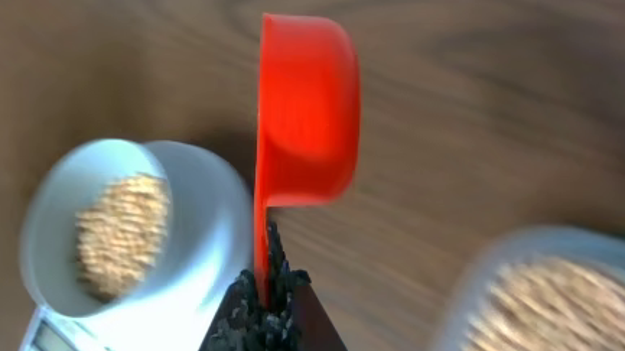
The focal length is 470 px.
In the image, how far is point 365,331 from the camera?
1.000 ft

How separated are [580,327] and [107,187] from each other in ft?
0.998

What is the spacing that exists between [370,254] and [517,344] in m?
0.111

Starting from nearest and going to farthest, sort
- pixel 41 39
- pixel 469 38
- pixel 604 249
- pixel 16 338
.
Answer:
pixel 604 249
pixel 469 38
pixel 16 338
pixel 41 39

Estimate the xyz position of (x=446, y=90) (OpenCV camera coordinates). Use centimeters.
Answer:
(9.2, -6.0, 33.6)

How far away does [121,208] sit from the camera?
1.092ft

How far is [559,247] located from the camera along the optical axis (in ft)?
0.730

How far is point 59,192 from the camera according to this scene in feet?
1.064

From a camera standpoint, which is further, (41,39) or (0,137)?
(41,39)

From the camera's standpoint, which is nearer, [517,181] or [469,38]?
[517,181]

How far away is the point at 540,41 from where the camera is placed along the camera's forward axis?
326 millimetres

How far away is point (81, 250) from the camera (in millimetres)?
330

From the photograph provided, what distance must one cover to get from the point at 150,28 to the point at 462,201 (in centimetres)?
34.0

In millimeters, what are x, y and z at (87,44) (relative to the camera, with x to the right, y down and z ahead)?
(-248, -144, 482)

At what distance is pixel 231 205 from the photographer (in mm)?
322

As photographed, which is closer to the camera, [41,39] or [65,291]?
[65,291]

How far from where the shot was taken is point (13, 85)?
0.504 meters

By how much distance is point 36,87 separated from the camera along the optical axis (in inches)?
19.22

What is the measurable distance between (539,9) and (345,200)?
185mm

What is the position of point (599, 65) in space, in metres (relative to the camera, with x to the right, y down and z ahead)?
(0.177, -0.069, 0.310)

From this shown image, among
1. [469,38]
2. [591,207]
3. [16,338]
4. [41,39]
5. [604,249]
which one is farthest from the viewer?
[41,39]

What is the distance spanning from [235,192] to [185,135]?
0.099 m

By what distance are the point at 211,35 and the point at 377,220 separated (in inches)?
9.22
